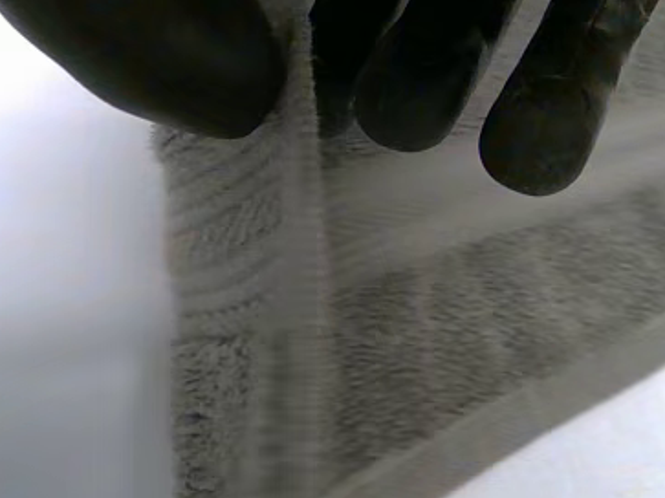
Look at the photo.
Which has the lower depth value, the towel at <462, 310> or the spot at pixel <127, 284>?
The spot at pixel <127, 284>

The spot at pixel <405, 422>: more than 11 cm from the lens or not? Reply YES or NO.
YES

